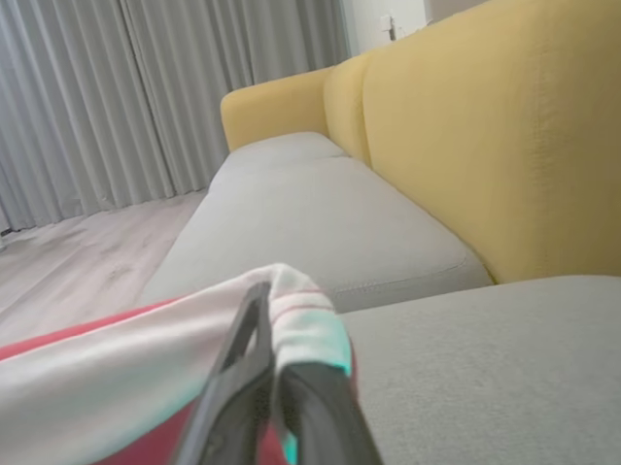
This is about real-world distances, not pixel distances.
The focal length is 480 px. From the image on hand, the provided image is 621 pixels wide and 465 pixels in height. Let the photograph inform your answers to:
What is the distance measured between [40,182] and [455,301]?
409.7 centimetres

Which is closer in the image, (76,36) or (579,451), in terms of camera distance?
(579,451)

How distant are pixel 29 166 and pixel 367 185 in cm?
360.9

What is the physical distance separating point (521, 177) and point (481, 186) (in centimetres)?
9.8

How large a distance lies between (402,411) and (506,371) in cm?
8.9

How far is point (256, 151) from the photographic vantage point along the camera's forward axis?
2.302m

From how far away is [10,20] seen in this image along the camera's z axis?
3.467m

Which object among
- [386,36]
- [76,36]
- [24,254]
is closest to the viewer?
[386,36]

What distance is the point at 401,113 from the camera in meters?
1.126

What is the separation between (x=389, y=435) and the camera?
318 millimetres

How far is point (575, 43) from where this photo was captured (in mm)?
560

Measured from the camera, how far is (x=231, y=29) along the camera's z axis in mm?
3626

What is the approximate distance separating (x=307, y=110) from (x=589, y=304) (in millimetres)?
2550

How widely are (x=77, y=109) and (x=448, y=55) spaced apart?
3.603 metres

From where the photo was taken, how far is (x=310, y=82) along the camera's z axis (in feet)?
9.359

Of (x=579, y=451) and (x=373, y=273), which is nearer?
(x=579, y=451)

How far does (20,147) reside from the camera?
3720 mm

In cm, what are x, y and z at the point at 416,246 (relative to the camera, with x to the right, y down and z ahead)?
(15.9, 2.2, 74.0)

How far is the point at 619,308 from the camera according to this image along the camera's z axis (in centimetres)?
44.1

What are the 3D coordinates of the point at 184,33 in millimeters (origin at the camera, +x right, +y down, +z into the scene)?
(-952, -1496, 3606)

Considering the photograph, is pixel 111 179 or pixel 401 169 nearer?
pixel 401 169

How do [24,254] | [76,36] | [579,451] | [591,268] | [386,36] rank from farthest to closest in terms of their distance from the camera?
[76,36], [24,254], [386,36], [591,268], [579,451]

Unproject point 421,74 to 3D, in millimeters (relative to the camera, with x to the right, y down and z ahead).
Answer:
(207, -298, 937)
